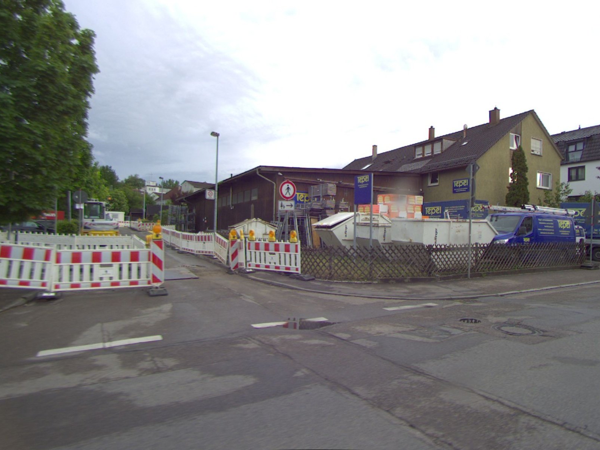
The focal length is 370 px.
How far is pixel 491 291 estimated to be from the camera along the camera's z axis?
31.2 feet

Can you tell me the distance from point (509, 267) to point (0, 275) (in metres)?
15.9

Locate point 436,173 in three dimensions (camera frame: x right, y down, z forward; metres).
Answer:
(11.02, -3.99, 29.22)

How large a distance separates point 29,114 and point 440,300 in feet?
33.7

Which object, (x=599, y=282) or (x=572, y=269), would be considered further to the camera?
(x=572, y=269)

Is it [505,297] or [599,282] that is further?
[599,282]

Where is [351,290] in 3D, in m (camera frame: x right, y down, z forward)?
(1.33, 1.62, 9.45)

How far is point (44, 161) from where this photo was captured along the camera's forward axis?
9.16 meters

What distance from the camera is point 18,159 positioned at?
9026 mm

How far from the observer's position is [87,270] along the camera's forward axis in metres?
13.7

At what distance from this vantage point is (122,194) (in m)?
79.0

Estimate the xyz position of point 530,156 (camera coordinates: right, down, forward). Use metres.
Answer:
(19.10, -5.46, 29.59)

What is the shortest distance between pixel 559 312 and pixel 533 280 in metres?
5.07

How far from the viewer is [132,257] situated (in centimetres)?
931

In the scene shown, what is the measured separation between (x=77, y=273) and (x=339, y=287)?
9.22m

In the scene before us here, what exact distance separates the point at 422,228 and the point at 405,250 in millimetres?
1427

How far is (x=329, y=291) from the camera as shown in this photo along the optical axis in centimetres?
937

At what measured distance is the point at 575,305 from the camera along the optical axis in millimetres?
7377

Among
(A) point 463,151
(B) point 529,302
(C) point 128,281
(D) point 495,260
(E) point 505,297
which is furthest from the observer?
(A) point 463,151

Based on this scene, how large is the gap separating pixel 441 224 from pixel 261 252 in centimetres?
643

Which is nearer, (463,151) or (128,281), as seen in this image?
(128,281)

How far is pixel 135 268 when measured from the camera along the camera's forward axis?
14239 mm

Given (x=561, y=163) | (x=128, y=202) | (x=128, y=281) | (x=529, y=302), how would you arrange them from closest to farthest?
1. (x=529, y=302)
2. (x=128, y=281)
3. (x=561, y=163)
4. (x=128, y=202)
